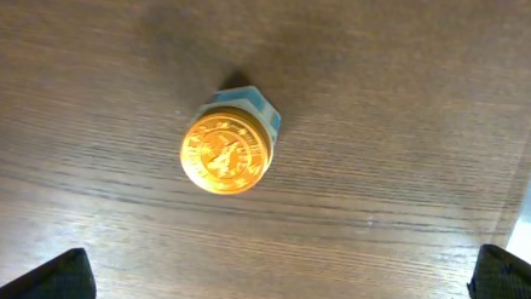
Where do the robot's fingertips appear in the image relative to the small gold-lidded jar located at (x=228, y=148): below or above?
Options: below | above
below
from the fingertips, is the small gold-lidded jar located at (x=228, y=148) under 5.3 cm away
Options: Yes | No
No
